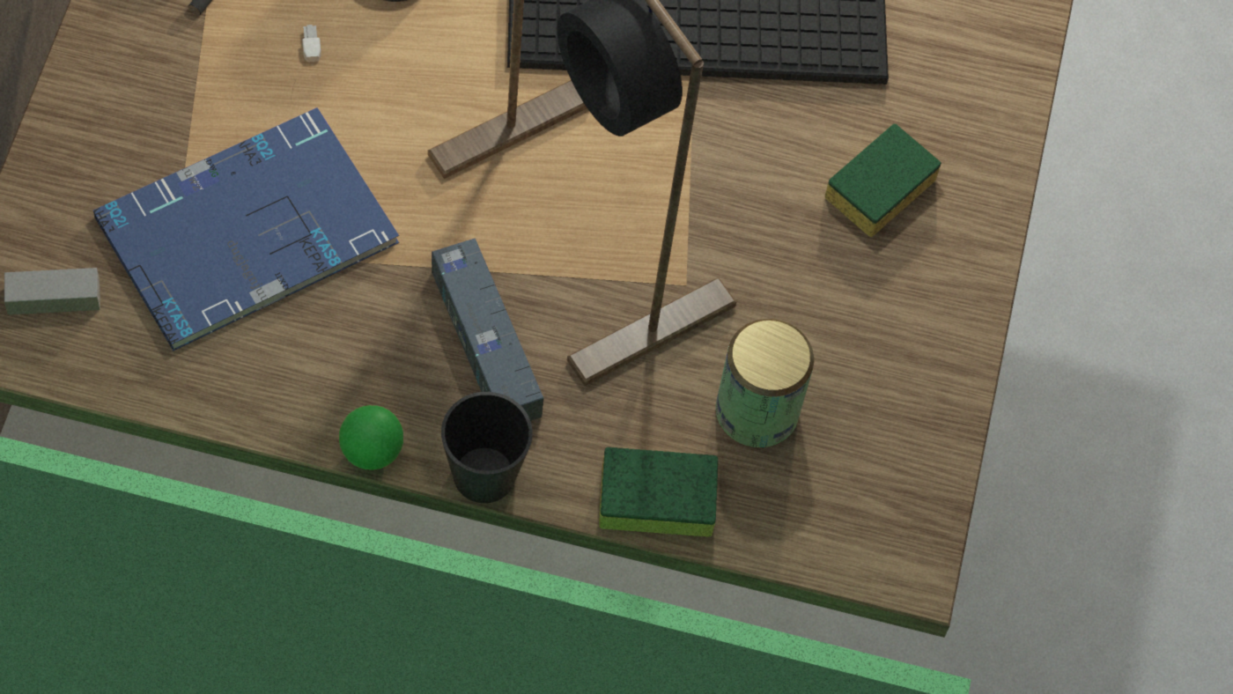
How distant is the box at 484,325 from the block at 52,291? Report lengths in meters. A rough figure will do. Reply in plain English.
Just about 0.4 m.

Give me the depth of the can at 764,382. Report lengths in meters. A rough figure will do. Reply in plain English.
About 2.3 m from the camera.

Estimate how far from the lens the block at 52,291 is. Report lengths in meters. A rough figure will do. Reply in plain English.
It's about 2.4 m away.

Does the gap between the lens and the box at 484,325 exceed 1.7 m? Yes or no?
Yes

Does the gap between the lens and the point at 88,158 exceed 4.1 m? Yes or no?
No

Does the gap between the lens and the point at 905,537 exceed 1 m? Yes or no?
Yes

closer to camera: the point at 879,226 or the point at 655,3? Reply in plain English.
The point at 655,3 is closest.

